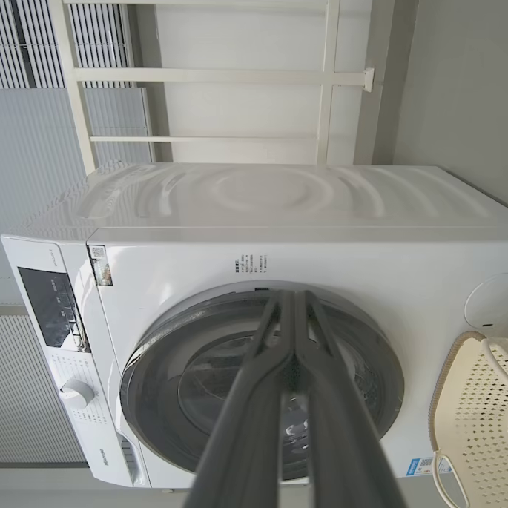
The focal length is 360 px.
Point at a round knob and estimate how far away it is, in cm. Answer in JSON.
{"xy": [76, 394], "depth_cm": 59.3}
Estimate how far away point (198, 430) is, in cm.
63.4
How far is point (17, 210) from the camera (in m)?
1.39
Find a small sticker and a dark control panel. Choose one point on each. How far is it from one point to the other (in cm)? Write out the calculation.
Small sticker: pixel (100, 265), depth ≈ 49.1 cm
Dark control panel: pixel (53, 308), depth ≈ 53.3 cm
Difference across the image ≈ 11.3 cm
Depth difference = 53.3 - 49.1 = 4.2 cm
Straight-line distance = sqrt(difference across the image^2 + depth difference^2) = sqrt(11.3^2 + 4.2^2) = 12.1 cm
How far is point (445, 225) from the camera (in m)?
0.53
